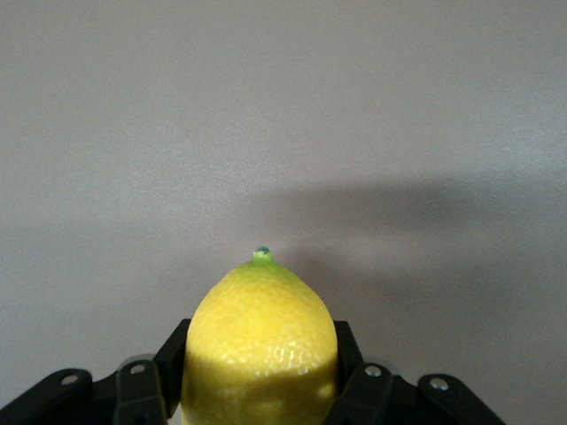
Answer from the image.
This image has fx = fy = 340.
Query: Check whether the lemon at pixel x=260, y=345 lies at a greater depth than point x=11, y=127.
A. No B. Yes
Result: A.
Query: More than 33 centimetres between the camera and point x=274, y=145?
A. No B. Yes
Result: A.
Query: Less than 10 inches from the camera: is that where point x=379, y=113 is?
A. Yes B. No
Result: A.
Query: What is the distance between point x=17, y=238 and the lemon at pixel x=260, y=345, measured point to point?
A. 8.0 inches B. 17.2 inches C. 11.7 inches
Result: A.
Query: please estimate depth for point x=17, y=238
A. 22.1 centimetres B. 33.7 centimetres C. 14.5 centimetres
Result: A.
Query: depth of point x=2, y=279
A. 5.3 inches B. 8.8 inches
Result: B.
